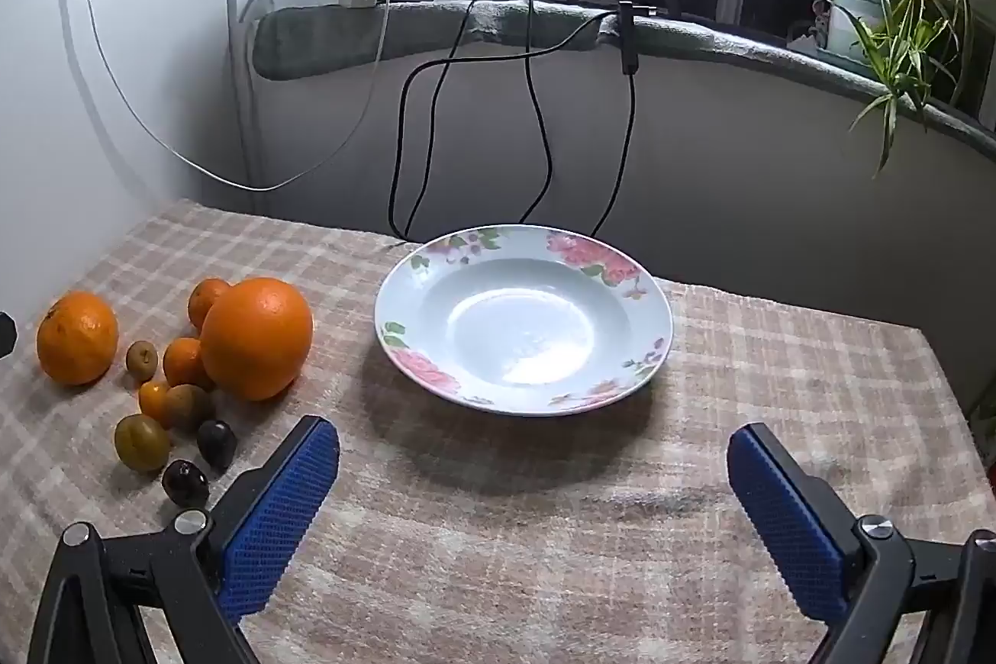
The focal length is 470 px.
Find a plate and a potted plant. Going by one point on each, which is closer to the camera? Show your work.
Plate: pixel (404, 297), depth ≈ 28.7 cm
Potted plant: pixel (885, 8), depth ≈ 25.4 cm
Comparison: 25.4 < 28.7
Closer to the camera: potted plant
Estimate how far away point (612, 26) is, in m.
0.373
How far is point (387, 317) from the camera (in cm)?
26.3
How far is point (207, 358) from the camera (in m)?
0.209
